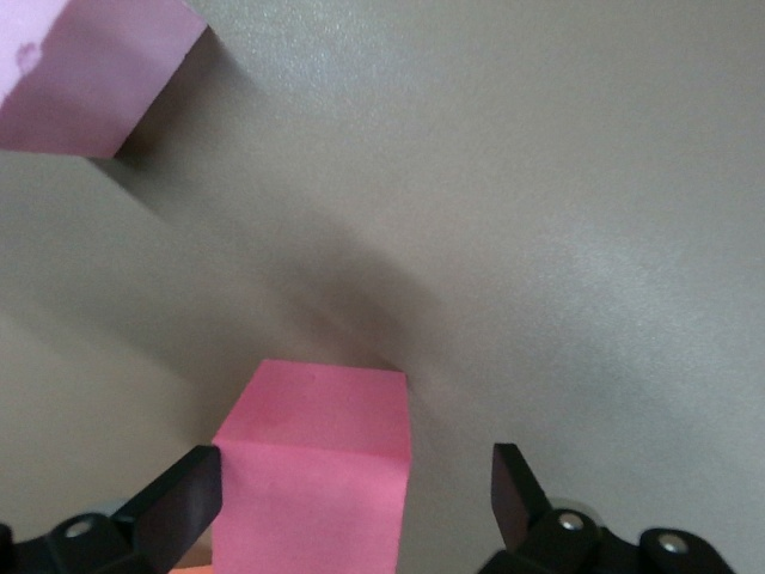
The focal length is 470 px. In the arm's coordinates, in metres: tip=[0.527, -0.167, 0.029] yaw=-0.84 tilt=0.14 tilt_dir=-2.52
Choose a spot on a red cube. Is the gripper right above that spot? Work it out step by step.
Red cube: pixel (318, 466)
Spot straight below the gripper: (357, 467)
Offset right in the picture: about -0.009 m
Offset up in the picture: about 0.017 m
Picture right, in the arm's axes = (cos(yaw), sin(yaw)) = (cos(-0.84), sin(-0.84)) = (0.667, -0.745)
Picture up, in the arm's axes = (-sin(yaw), cos(yaw)) = (0.745, 0.667)
Move = offset right * picture right + offset up * picture up = -0.009 * (0.667, -0.745) + 0.017 * (0.745, 0.667) = (0.007, 0.018) m
Goal = tip + move = (0.527, -0.167) + (0.007, 0.018) = (0.534, -0.149) m
Distance to move = sqrt(0.007^2 + 0.018^2) = 0.019 m
Lined up (within 0.02 m)? 0.019 < 0.02, so yes
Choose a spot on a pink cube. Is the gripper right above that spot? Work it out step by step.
Pink cube: pixel (85, 72)
Spot straight below the gripper: (357, 467)
Offset right in the picture: about -0.074 m
Offset up in the picture: about 0.131 m
Picture right, in the arm's axes = (cos(yaw), sin(yaw)) = (cos(-0.84), sin(-0.84)) = (0.667, -0.745)
Picture up, in the arm's axes = (-sin(yaw), cos(yaw)) = (0.745, 0.667)
Move = offset right * picture right + offset up * picture up = -0.074 * (0.667, -0.745) + 0.131 * (0.745, 0.667) = (0.048, 0.143) m
Goal = tip + move = (0.527, -0.167) + (0.048, 0.143) = (0.575, -0.024) m
Distance to move = sqrt(0.048^2 + 0.143^2) = 0.151 m
Lined up (within 0.02 m)? 0.151 >= 0.02, so no
